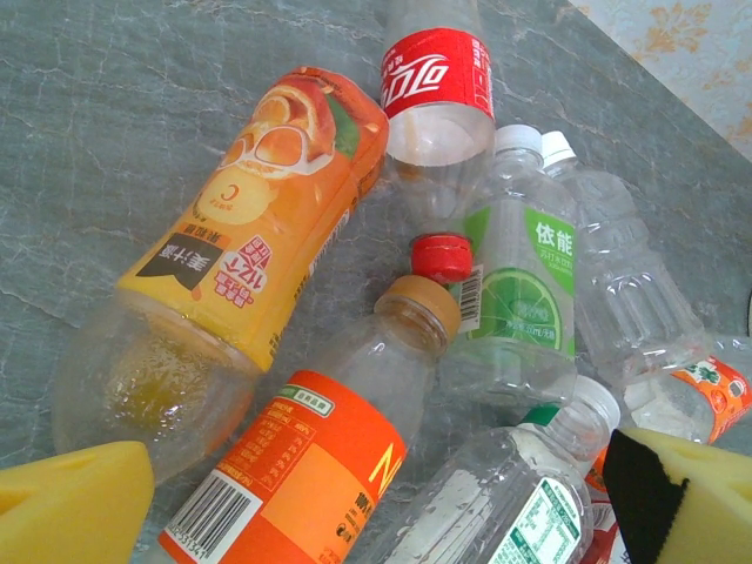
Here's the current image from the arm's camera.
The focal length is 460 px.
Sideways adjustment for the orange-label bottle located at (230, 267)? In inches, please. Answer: Left by 1.9 inches.
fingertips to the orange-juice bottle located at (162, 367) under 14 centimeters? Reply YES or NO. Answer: YES.
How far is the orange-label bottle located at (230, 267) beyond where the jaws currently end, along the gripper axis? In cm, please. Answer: 7.3 centimeters.
